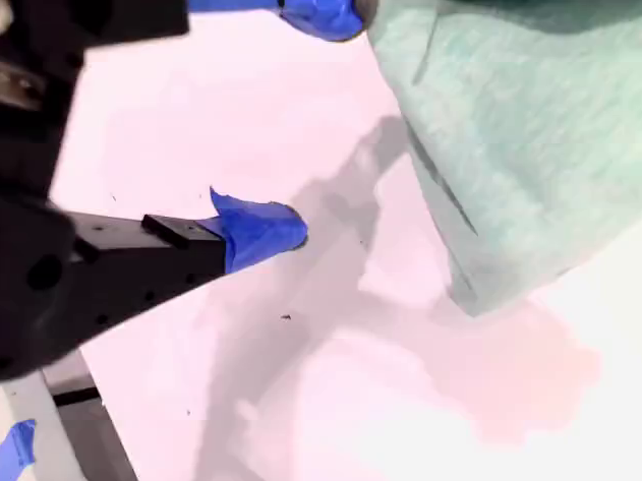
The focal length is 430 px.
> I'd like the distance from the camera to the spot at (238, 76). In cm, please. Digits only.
22.1
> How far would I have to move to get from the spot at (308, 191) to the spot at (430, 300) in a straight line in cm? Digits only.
7.5
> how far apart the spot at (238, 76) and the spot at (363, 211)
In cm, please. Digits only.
10.7
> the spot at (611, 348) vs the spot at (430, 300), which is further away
spot at (430, 300)
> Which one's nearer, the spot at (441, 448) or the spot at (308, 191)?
spot at (441, 448)
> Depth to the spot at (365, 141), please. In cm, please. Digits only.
17.6
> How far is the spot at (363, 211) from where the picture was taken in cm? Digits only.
17.4
